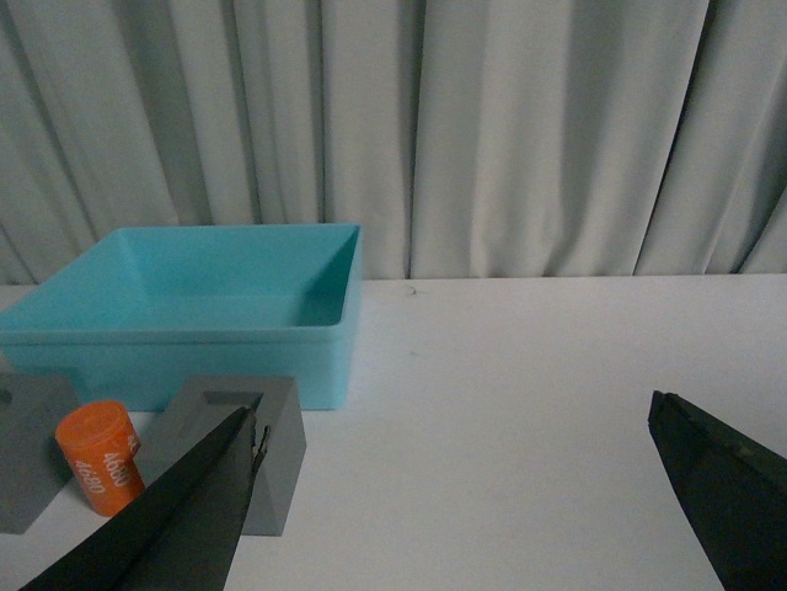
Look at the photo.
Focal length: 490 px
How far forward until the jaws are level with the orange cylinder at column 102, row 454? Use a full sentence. The forward distance from the fingertips along the tool axis to the orange cylinder at column 102, row 454 is 16.7 centimeters.
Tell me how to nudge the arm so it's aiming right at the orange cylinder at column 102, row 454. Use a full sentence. The end effector points straight at the orange cylinder at column 102, row 454 after shifting 21.6 centimeters left and 19.8 centimeters down.
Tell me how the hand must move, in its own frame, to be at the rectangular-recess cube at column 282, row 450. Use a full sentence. To land the fingertips on the rectangular-recess cube at column 282, row 450, translate the gripper 9.2 centimeters left, 20.7 centimeters down and 18.2 centimeters forward.
